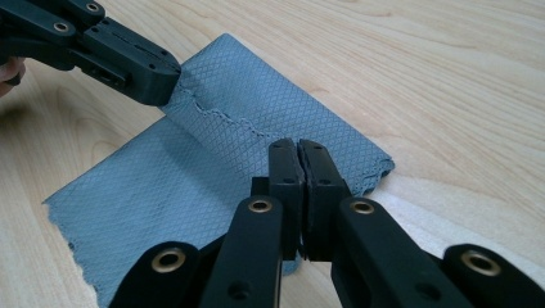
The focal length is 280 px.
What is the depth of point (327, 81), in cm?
18.5
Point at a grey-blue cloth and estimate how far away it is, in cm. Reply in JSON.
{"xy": [161, 194], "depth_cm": 15.1}
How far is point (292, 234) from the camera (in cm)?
7.7
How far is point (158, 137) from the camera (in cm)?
16.8
